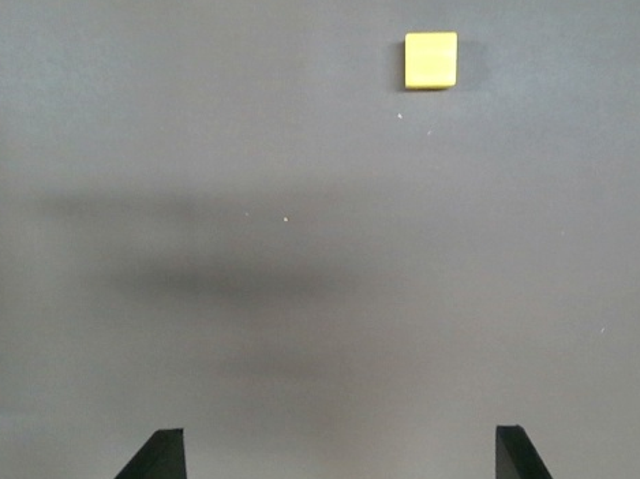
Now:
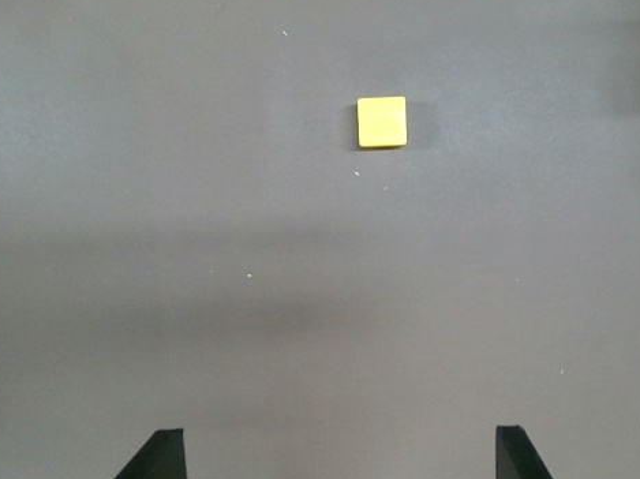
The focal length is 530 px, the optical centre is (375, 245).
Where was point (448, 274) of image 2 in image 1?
[491, 225]
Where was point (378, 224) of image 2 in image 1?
[421, 170]
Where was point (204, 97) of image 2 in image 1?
[242, 30]
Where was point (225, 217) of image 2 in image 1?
[263, 158]
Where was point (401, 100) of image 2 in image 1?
[453, 36]
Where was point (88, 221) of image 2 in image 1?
[122, 159]
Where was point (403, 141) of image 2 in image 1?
[451, 81]
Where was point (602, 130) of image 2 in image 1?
out of view
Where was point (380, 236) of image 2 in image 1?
[422, 183]
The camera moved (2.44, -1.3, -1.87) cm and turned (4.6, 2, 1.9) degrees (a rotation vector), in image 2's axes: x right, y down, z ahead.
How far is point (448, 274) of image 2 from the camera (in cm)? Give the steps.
Same point in image 1: (491, 225)
Lens distortion: small
With the camera's turn undone = (491, 225) rotated by (-4.6, -2, -1.9) degrees = (472, 264)
Disparity in x = 472 - 448 = 24 px
Pixels from centre = 472 - 375 = 97 px
Depth = (focal length × move right - pixels from centre × move ahead) / disparity = (530 × 2.44 - 97 × (-1.87)) / 24 = (1293.2 - (-181.39)) / 24 = 1474.59 / 24 = 61.4 cm
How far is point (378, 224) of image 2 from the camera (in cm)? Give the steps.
Same point in image 1: (421, 170)
Lens distortion: small
With the camera's turn undone = (421, 170) rotated by (-4.6, -2, -1.9) degrees = (400, 212)
Disparity in x = 400 - 378 = 22 px
Pixels from centre = 400 - 375 = 25 px
Depth = (focal length × move right - pixels from centre × move ahead) / disparity = (530 × 2.44 - 25 × (-1.87)) / 22 = (1293.2 - (-46.75)) / 22 = 1339.95 / 22 = 60.9 cm
